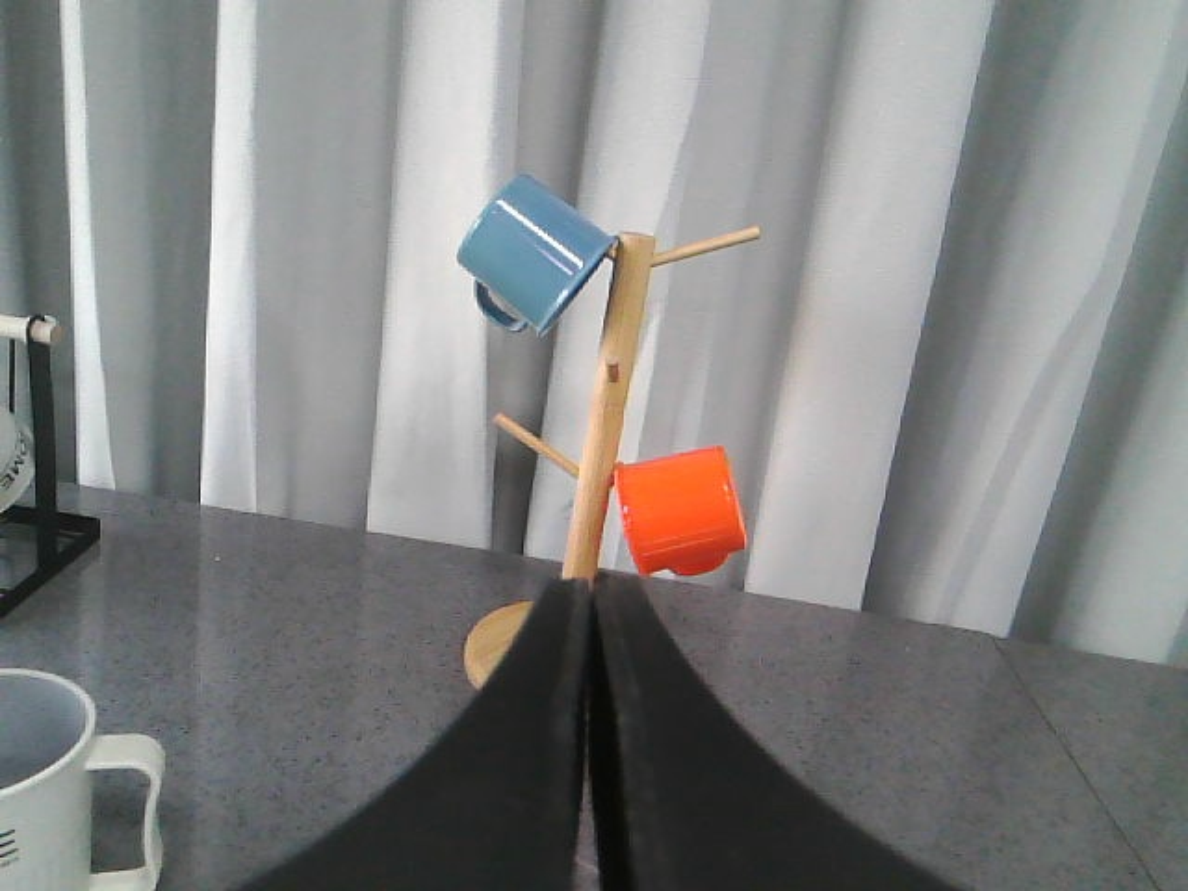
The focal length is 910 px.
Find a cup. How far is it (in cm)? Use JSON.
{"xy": [529, 251], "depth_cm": 50.0}
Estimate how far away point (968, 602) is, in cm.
73.4
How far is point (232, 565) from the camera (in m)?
0.66
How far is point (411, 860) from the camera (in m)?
0.06
